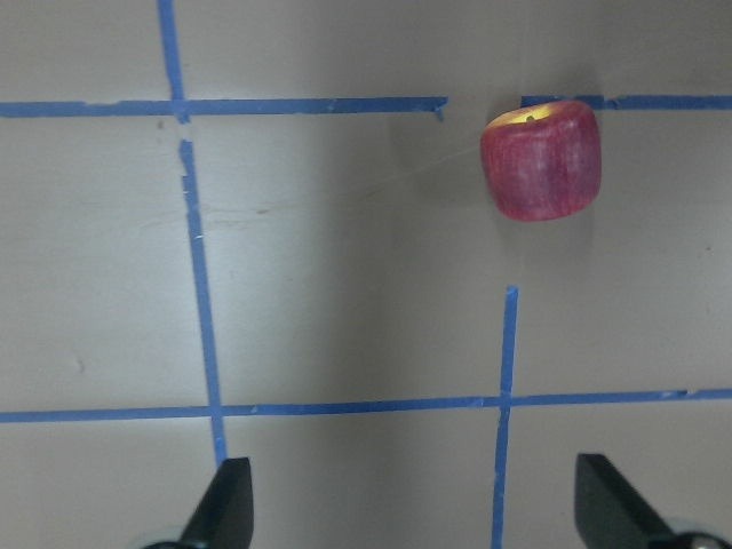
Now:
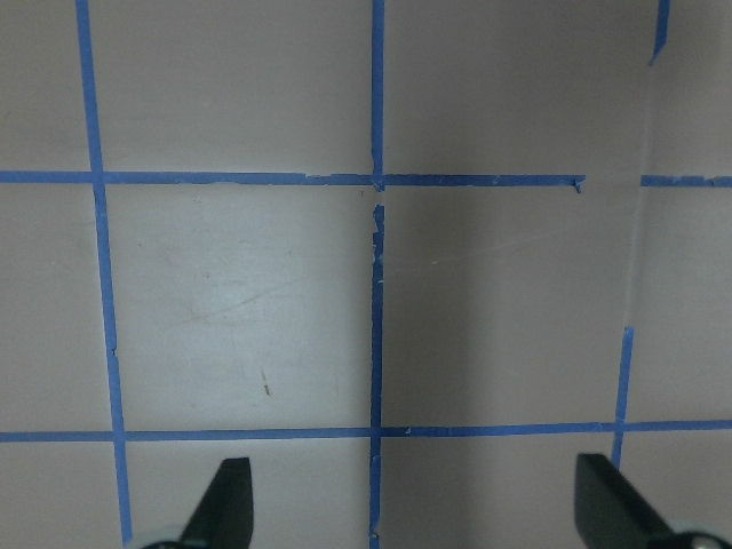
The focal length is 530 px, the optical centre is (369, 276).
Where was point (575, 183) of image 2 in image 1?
[435, 108]
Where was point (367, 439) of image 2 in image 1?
[208, 419]
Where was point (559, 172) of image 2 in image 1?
[414, 93]
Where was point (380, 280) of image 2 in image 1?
[198, 235]
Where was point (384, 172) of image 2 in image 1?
[186, 97]
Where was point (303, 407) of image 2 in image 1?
[125, 385]
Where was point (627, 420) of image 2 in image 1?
[513, 393]
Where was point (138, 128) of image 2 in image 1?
out of view
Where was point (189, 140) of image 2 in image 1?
out of view
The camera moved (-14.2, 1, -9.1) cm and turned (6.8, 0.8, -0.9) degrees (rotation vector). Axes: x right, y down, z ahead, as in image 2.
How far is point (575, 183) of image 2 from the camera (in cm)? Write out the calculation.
Same point in image 1: (435, 108)
Lens distortion: small
Corrected for the turn = (435, 108) rotated by (-6.8, -0.8, 0.9) degrees = (428, 176)
Disparity in x = 428 - 575 = -147 px
Pixels from centre = 428 - 369 = 59 px
Depth = (focal length · move right - pixels from centre · move ahead) / disparity = (530 · (-14.2) - 59 · (-9.1)) / (-147) = (-7526 - (-536.9)) / (-147) = -6989.1 / (-147) = 47.5 cm
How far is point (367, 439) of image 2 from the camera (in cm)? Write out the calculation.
Same point in image 1: (208, 419)
Lens distortion: small
Corrected for the turn = (208, 419) rotated by (-6.8, -0.8, 0.9) degrees = (190, 487)
Disparity in x = 190 - 367 = -177 px
Pixels from centre = 190 - 369 = -179 px
Depth = (focal length · move right - pixels from centre · move ahead) / disparity = (530 · (-14.2) - (-179) · (-9.1)) / (-177) = (-7526 - 1628.9) / (-177) = -9154.9 / (-177) = 51.7 cm
